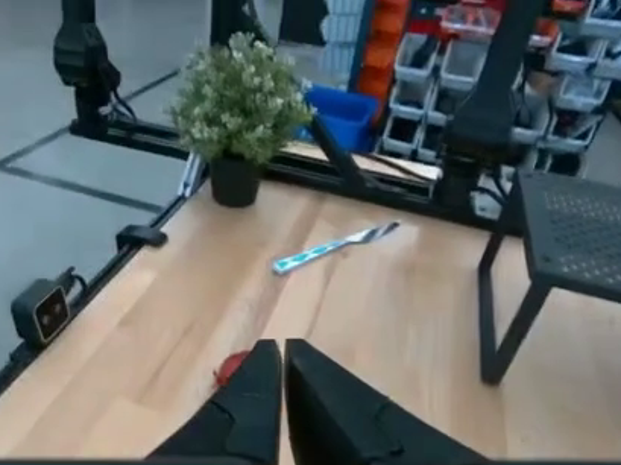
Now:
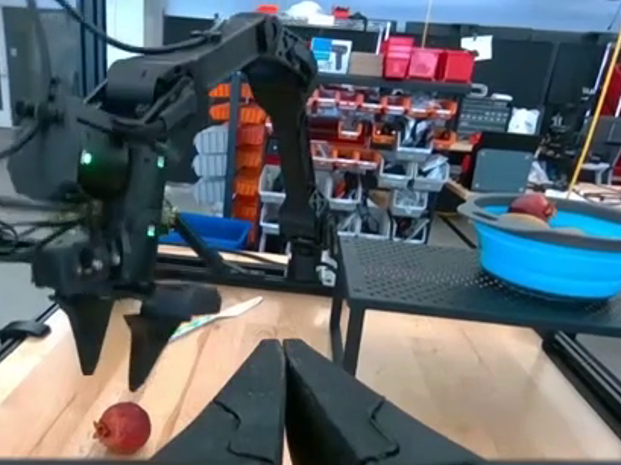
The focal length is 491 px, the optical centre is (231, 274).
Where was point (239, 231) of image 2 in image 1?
[363, 111]
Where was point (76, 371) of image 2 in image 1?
[194, 293]
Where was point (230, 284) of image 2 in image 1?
[363, 200]
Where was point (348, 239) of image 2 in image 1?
[530, 171]
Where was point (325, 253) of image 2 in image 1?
[484, 175]
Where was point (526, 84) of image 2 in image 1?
out of view
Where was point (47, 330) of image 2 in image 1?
[164, 239]
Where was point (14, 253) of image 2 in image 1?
[130, 138]
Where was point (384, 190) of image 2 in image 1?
[551, 74]
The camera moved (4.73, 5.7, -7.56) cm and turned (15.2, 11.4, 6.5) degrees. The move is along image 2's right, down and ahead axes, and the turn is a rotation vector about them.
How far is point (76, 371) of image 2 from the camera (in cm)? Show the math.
In image 1: (194, 293)
Lens distortion: small
With the camera's turn undone = (194, 293) rotated by (-15.2, -11.4, -6.5) degrees = (99, 442)
Shift in y = 442 − 371 = 71 px
Pixels from centre = 442 − 274 = 168 px
Depth = (focal length × move down − pixels from centre × move ahead) ÷ shift = (491 × 5.7 − 168 × (-7.56)) ÷ 71 = (2798.7 − (-1270.08)) ÷ 71 = 4068.78 ÷ 71 = 57.3 cm
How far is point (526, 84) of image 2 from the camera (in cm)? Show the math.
In image 1: out of view, so can't triangulate
Estimated depth ≈ 444.2 cm
